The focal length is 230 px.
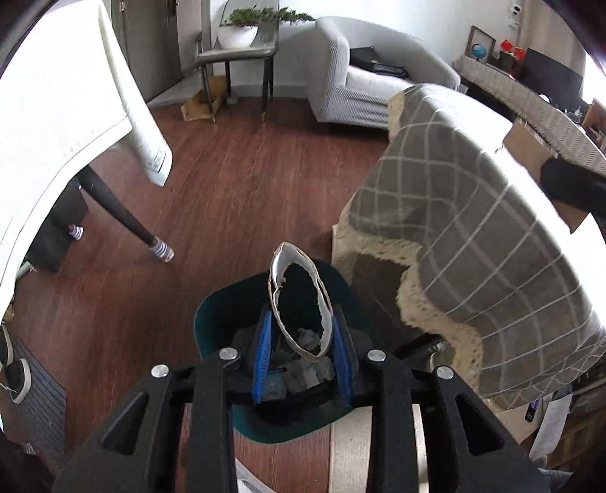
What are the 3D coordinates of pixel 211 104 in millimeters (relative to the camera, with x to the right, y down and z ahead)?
(-508, -832, 1056)

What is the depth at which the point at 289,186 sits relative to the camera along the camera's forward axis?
85.1 centimetres

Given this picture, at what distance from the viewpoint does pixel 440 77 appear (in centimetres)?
76.5

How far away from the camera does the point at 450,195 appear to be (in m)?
0.184

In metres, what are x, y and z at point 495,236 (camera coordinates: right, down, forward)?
(0.140, -0.011, 0.125)

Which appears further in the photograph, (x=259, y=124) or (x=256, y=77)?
(x=256, y=77)

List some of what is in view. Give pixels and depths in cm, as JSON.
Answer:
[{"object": "dark trash bin", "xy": [212, 322], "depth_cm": 32.8}, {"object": "checked desk", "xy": [492, 247], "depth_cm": 12.8}]

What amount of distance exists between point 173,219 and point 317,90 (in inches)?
33.67

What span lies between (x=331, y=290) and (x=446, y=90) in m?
0.394

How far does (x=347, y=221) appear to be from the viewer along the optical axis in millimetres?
334

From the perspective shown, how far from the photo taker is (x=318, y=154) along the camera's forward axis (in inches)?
38.84

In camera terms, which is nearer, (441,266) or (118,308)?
(441,266)

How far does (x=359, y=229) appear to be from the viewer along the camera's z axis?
0.308 meters

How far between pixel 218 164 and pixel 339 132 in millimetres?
650

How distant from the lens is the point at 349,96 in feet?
2.793

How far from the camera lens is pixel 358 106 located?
89.6 centimetres

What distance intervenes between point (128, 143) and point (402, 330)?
676 millimetres

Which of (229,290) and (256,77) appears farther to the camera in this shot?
(256,77)
